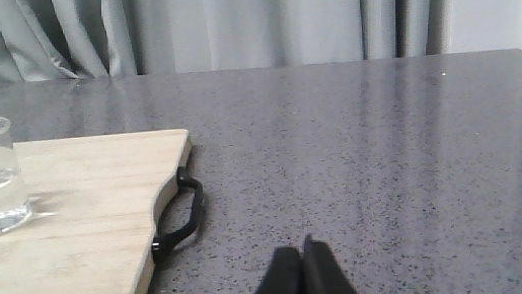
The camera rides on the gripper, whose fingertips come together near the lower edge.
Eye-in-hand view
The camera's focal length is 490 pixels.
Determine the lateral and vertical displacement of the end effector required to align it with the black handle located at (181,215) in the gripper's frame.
The gripper should go 0.083 metres to the left and 0.094 metres down.
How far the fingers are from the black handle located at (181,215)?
I estimate 0.240 metres.
